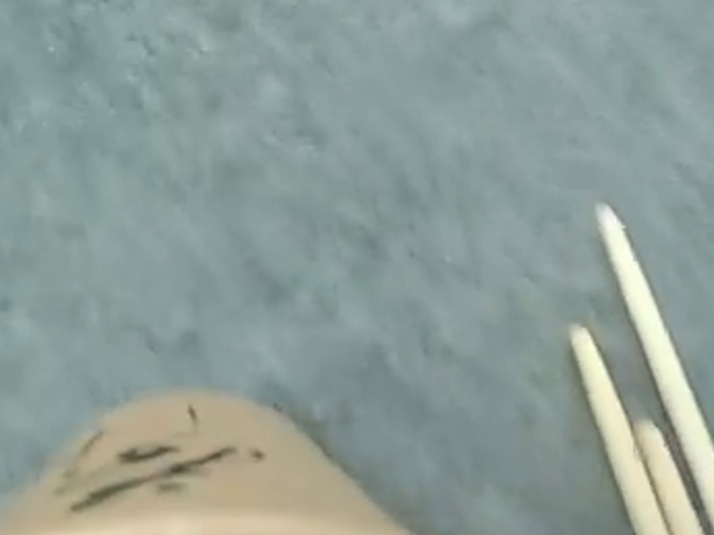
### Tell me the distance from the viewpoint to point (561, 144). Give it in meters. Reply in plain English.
From the viewpoint of this photo, point (561, 144) is 0.259 m away.

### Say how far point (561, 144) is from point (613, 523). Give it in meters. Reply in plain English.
The straight-line distance between point (561, 144) and point (613, 523) is 0.111 m.

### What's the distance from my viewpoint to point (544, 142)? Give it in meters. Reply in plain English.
The camera sees point (544, 142) at a depth of 0.259 m.

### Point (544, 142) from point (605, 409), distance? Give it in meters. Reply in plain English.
Point (544, 142) and point (605, 409) are 0.085 m apart.

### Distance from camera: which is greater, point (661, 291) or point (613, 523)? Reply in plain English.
Of point (661, 291) and point (613, 523), the camera is farther from point (661, 291).

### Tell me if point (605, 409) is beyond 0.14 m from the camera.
Yes.

